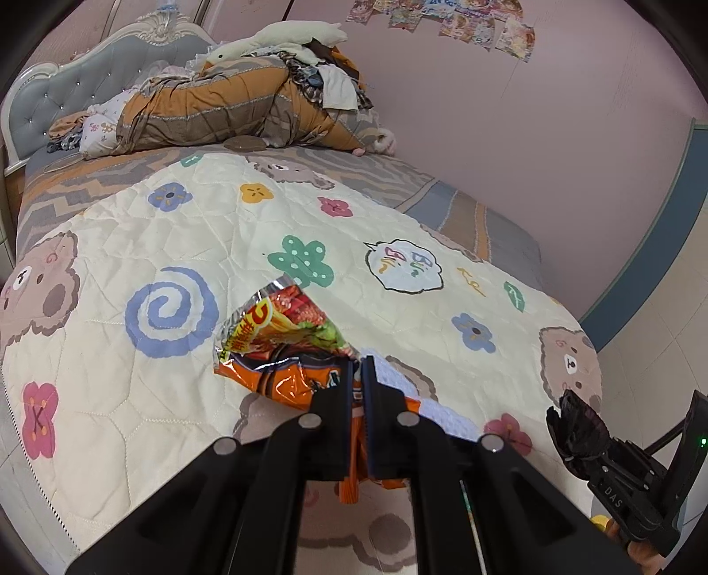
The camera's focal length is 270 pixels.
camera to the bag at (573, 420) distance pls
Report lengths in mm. About 154 millimetres.
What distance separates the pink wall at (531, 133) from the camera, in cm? About 105.6 centimetres.
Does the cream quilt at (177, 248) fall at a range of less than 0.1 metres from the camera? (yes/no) No.
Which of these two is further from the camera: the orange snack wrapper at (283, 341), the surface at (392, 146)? The surface at (392, 146).
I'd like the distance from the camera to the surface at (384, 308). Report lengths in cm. About 37.0 centimetres.
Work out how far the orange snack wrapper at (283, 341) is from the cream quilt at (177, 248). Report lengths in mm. About 269 millimetres.
